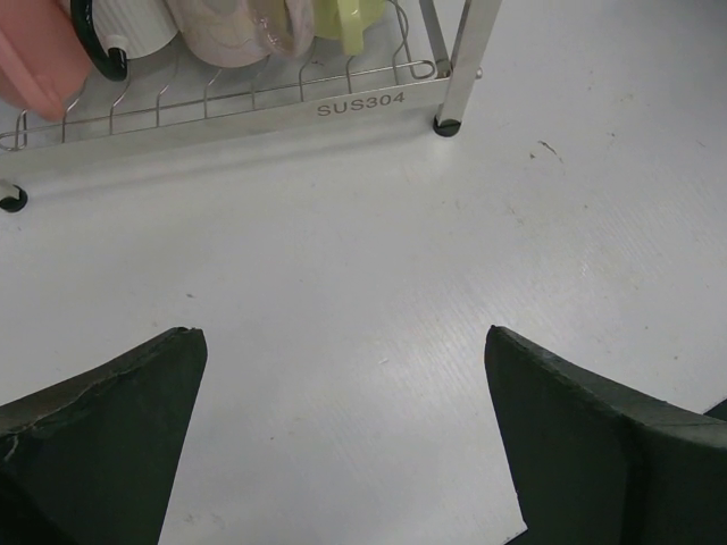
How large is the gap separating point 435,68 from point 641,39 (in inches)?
8.08

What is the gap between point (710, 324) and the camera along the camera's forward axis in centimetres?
38.1

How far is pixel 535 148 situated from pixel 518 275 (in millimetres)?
114

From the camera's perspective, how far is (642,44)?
44.7 cm

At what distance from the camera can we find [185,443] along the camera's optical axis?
366mm

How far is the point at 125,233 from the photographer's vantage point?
16.22 inches

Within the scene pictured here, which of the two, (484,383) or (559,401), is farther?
(484,383)

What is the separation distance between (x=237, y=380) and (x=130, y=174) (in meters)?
0.208

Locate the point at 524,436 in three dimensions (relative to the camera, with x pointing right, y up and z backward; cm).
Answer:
(3.8, -3.9, -11.8)

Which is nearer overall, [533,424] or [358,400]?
[533,424]

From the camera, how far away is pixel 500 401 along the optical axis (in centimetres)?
13.5

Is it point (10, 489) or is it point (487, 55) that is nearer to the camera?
point (10, 489)

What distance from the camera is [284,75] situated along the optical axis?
1.406 feet

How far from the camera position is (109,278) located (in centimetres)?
40.2

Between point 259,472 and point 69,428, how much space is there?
309 mm

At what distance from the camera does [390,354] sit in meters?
0.381

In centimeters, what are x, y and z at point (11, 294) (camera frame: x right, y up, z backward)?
(-29.6, -1.9, -40.0)

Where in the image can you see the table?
(348, 227)
